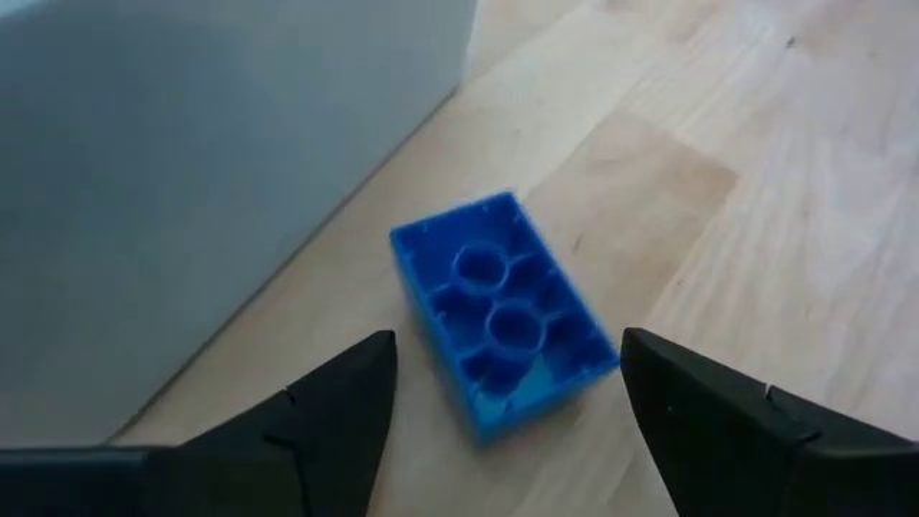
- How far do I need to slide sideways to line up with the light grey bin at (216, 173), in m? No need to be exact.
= left by 0.05
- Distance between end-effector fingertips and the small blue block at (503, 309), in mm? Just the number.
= 15
